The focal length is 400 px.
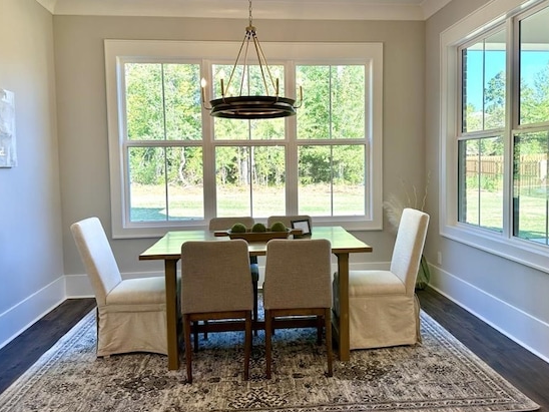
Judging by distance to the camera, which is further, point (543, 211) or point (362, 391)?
point (543, 211)

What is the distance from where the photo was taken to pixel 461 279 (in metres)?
3.72

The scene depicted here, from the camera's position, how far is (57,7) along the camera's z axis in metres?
3.92

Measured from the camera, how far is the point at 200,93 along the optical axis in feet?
13.6

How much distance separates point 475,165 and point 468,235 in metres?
0.63

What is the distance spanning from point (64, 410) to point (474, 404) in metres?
2.22

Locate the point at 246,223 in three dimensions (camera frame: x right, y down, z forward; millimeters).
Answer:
(-243, 149, 3594)

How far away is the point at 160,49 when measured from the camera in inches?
159

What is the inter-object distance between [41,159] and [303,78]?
8.78 feet

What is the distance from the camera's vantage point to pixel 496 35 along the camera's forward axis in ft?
10.5

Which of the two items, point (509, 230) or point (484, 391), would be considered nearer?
point (484, 391)

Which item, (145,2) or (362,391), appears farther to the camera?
(145,2)

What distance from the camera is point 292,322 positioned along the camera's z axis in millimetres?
2753

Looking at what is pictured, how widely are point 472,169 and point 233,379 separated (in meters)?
2.75

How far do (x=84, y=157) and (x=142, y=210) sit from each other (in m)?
0.77

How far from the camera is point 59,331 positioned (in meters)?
3.34

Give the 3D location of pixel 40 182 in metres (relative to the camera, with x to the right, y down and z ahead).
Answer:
(-2.15, -0.21, 3.74)

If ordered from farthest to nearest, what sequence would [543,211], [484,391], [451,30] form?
[451,30]
[543,211]
[484,391]

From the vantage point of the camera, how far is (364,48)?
4.19 metres

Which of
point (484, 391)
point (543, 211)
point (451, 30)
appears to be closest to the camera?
point (484, 391)

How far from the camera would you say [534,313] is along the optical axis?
2.79 meters

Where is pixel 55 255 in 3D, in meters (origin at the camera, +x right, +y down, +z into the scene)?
(-2.16, 0.48, 4.04)

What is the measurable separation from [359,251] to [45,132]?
3.12m
